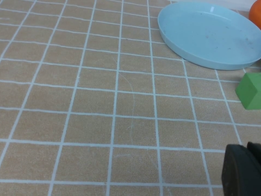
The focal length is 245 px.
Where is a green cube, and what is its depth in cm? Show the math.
Location: (257, 90)
Edge pixels: (258, 72), (258, 109)
Span in pixels = 109 − 72 = 37 px
Physical span ≈ 4.6 cm
Distance from the camera = focal length × physical span ÷ span in pixels = 245 × 4.6 ÷ 37 = 30.5 cm
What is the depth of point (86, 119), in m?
0.260
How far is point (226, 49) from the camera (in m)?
0.401
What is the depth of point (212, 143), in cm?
26.6
